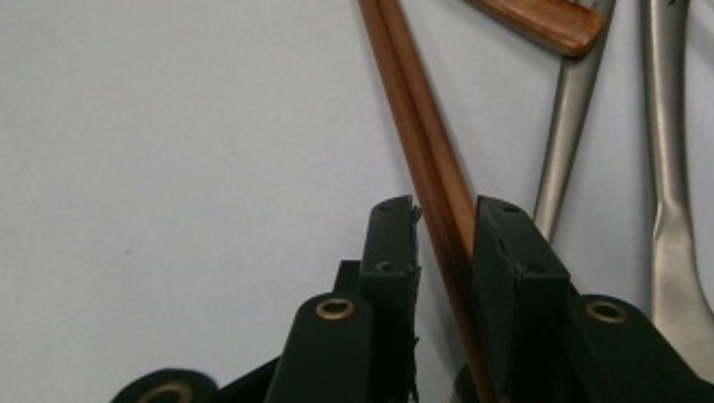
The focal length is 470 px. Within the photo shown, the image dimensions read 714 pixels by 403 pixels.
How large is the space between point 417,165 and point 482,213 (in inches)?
1.26

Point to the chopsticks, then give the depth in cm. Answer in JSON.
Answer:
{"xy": [415, 102], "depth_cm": 13.8}

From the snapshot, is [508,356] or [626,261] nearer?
[508,356]

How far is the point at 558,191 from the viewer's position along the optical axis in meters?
0.127

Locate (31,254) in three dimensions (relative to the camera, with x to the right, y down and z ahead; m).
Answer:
(-0.093, 0.015, 0.144)

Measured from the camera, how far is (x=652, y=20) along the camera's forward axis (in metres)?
0.138

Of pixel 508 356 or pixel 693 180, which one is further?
pixel 693 180

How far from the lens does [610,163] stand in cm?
12.8

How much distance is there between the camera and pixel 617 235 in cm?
12.1

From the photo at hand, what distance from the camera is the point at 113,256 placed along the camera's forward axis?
140mm

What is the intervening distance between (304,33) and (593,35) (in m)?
0.091

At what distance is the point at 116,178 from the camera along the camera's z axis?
0.149 metres

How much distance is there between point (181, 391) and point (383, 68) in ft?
0.372

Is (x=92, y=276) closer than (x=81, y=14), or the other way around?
(x=92, y=276)

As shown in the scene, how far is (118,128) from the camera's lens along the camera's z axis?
15.5 cm

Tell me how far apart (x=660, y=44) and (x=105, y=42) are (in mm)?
181

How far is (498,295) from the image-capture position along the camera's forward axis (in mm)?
75

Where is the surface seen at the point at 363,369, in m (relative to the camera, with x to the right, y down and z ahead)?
(0.001, 0.020, 0.057)
